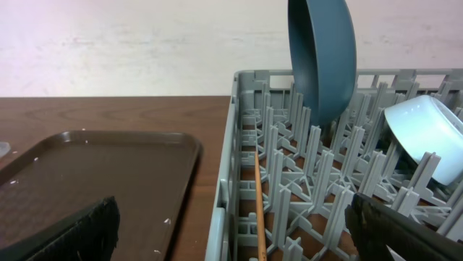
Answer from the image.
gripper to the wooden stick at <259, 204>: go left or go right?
For the wooden stick at <259, 204>, it's right.
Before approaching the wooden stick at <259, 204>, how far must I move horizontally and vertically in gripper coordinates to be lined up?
It's 1.4 in right and 5.0 in down.
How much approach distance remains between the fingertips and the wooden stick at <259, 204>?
Approximately 5.8 in.
